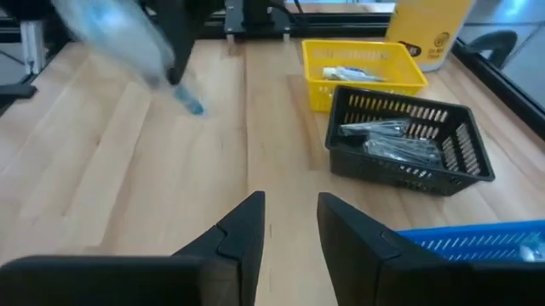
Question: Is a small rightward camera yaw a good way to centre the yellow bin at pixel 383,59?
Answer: Yes

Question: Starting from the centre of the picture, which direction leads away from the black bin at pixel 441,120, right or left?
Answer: Left

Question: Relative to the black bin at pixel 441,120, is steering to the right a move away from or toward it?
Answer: Toward

